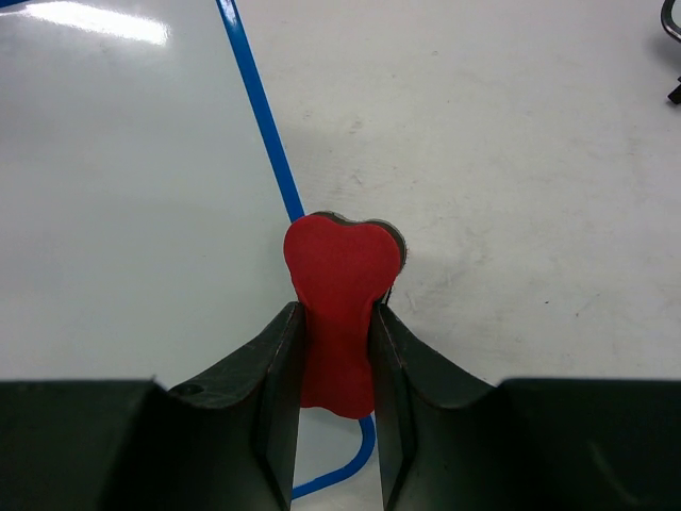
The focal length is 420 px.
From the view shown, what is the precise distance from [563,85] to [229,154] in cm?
24.0

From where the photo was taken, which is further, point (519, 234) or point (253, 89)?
point (519, 234)

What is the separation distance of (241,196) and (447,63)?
182 millimetres

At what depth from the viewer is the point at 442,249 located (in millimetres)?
248

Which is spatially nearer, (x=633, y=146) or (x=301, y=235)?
(x=301, y=235)

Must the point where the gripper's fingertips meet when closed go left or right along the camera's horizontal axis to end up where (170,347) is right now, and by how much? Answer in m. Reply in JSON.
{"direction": "left", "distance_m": 0.091}

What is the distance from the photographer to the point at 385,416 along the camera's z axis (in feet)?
0.29

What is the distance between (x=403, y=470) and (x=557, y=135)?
277 mm

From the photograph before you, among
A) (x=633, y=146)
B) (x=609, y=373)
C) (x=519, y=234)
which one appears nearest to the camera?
(x=609, y=373)

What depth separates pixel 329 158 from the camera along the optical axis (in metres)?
0.28

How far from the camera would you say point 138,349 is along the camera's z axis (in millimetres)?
234

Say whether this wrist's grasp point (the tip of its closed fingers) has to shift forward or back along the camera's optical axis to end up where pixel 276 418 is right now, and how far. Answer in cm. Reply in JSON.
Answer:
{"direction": "back", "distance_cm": 6.8}

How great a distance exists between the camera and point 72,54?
1.123 ft

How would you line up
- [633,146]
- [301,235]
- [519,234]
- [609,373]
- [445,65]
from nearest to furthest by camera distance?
[301,235] → [609,373] → [519,234] → [633,146] → [445,65]

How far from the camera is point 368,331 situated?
135 millimetres

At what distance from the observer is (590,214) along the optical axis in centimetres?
25.1

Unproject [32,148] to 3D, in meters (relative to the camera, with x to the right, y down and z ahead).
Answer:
(-0.223, -0.077, 0.302)

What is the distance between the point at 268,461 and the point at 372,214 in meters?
0.20

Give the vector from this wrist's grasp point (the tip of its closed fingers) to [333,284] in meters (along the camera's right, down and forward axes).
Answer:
(0.001, -0.009, -0.013)

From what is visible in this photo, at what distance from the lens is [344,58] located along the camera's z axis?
0.32 meters

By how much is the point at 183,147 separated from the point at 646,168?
0.30m

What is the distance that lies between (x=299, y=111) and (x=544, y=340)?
0.711ft

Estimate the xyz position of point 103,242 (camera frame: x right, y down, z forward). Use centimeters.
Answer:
(-15.0, -0.8, 26.5)

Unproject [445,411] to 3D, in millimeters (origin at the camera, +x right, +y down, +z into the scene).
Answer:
(11, 16, 42)

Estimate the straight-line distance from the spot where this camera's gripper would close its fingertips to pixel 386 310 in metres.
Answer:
0.03

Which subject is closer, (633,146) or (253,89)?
(253,89)

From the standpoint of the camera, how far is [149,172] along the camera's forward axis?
28.6cm
